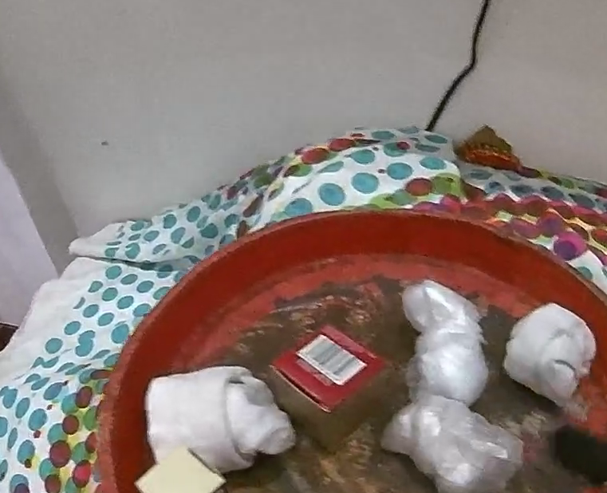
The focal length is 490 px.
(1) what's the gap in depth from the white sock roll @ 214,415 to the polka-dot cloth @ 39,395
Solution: 8.2 inches
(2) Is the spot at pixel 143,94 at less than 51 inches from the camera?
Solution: Yes
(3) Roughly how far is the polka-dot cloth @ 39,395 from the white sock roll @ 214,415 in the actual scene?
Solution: 12.3 inches
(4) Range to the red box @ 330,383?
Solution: 9.2 inches
